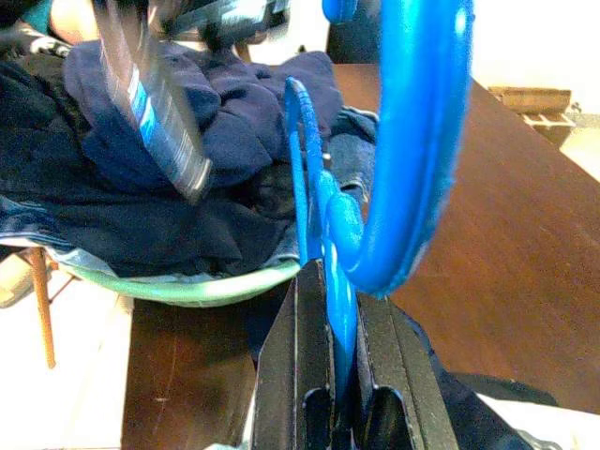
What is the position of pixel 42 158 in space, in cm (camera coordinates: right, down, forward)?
(-16.4, -3.8, 24.1)

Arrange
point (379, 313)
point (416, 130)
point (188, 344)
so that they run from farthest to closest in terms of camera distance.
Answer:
point (188, 344), point (379, 313), point (416, 130)

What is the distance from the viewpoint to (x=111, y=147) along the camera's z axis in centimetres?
23.3

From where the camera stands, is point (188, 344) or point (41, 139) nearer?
point (41, 139)

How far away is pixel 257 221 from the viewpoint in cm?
27.7

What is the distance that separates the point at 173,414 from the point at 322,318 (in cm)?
27.7

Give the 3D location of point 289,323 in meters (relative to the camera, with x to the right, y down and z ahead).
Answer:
(-0.002, 0.021, 0.076)

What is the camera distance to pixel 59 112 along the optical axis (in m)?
0.264

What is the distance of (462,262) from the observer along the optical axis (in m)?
0.436

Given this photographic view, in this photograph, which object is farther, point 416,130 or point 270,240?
point 270,240

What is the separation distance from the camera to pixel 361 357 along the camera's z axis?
2.81 inches

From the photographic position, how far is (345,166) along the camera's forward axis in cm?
34.9

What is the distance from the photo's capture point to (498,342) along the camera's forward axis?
1.178 ft

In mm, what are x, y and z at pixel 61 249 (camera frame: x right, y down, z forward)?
(-160, 20, 253)

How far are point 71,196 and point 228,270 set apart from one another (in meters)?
0.111

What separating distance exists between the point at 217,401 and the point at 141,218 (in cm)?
16.1

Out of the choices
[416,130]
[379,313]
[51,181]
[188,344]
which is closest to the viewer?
[416,130]

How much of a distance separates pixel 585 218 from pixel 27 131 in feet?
2.021

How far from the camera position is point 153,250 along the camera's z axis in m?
0.246

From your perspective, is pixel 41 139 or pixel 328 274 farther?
pixel 41 139

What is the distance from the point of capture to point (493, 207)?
1.691 feet

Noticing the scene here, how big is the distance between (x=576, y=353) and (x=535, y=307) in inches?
2.09

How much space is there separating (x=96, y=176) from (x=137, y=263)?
2.45 inches
